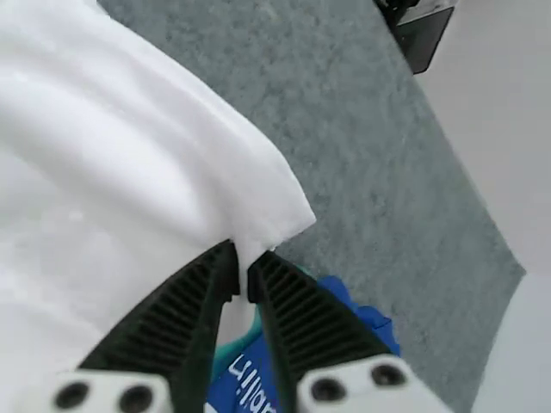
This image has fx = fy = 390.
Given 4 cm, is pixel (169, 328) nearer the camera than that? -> no
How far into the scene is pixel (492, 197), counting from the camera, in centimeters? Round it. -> 69 cm
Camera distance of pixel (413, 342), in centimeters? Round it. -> 40 cm
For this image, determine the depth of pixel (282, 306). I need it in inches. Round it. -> 4 in
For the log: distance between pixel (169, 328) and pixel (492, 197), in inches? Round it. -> 29 in
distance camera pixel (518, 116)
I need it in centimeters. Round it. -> 79 cm
